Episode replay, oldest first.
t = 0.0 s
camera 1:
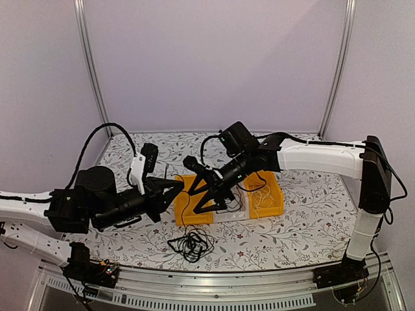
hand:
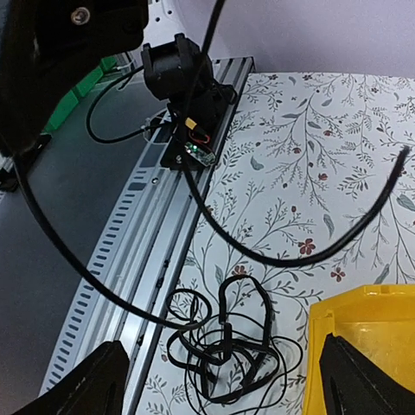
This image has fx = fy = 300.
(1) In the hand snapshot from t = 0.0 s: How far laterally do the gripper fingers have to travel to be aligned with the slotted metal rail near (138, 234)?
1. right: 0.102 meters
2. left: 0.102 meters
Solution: 2. left: 0.102 meters
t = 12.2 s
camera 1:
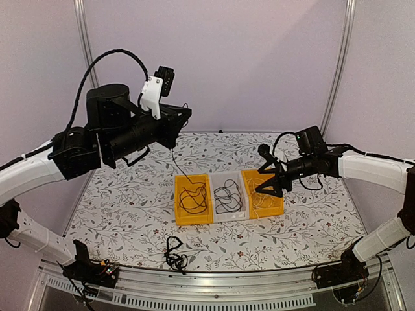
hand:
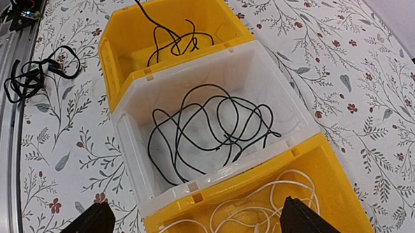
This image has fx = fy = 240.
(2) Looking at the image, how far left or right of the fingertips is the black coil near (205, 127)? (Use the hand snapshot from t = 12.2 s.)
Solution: Right: 0.015 meters.
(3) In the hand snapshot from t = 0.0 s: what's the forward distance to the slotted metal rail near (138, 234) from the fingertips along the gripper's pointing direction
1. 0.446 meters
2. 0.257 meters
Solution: 2. 0.257 meters
